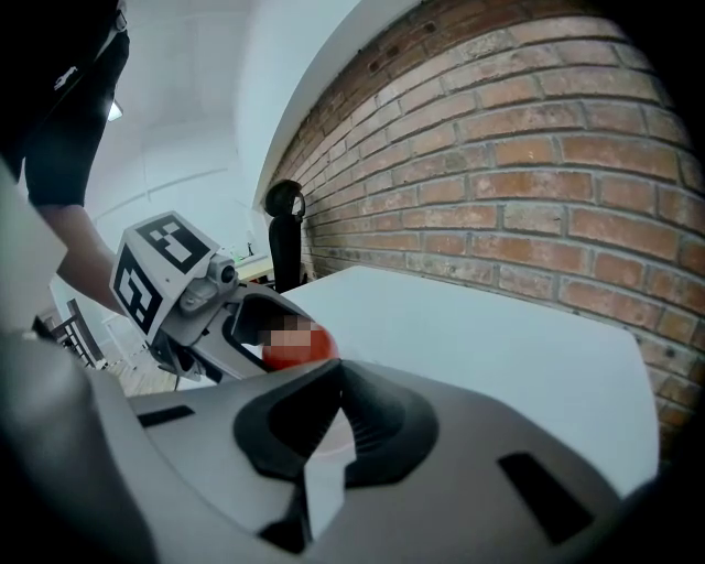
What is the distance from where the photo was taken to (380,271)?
1.778 feet

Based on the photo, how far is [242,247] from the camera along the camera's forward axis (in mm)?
1906

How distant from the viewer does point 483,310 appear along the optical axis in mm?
254

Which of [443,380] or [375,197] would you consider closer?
[443,380]

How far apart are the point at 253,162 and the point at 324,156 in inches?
34.00

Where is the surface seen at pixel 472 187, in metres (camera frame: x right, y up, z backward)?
(0.231, 0.178, -0.256)

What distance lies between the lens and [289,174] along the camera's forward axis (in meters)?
0.91

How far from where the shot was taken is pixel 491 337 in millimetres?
196

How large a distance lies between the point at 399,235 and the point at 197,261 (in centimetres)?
44.1

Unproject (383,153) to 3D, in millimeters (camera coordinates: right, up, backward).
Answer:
(85, 339, -379)

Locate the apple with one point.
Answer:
(315, 344)

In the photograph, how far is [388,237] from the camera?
0.48 metres

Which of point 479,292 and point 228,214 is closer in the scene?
point 479,292

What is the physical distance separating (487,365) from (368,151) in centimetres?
55.6

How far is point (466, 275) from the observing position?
328 mm

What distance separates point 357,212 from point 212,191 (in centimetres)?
221.3

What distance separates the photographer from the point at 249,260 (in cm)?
171.7

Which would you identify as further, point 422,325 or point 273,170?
point 273,170
